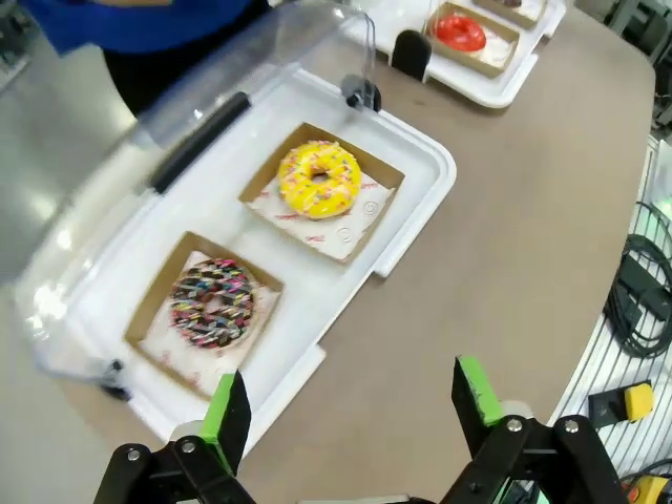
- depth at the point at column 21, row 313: 0.219 metres
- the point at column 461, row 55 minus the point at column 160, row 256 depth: 0.075 metres
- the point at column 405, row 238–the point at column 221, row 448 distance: 0.324 metres
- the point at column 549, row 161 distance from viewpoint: 0.463 metres
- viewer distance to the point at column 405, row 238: 0.395 metres
